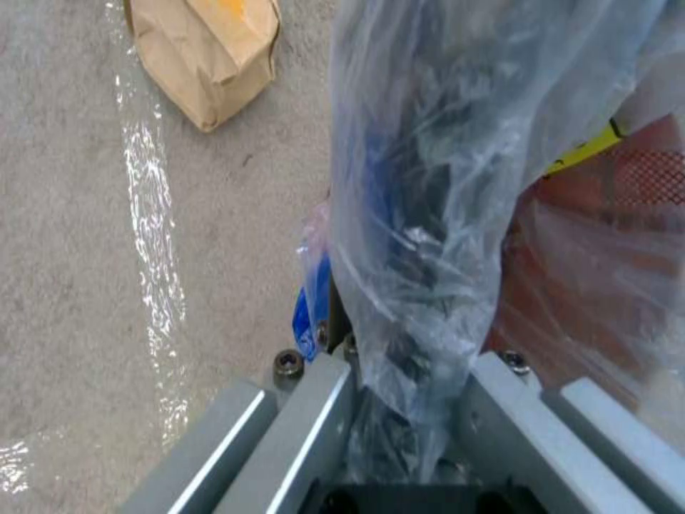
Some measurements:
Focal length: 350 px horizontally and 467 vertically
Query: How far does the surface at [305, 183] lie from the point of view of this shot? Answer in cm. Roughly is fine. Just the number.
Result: 43
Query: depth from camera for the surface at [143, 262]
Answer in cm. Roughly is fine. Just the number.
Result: 38
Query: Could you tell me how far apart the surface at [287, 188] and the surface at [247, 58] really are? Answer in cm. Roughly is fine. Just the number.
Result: 12
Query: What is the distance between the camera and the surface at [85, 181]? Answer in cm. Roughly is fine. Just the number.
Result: 37
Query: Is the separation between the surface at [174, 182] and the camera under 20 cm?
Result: no
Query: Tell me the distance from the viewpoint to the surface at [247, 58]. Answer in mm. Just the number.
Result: 331
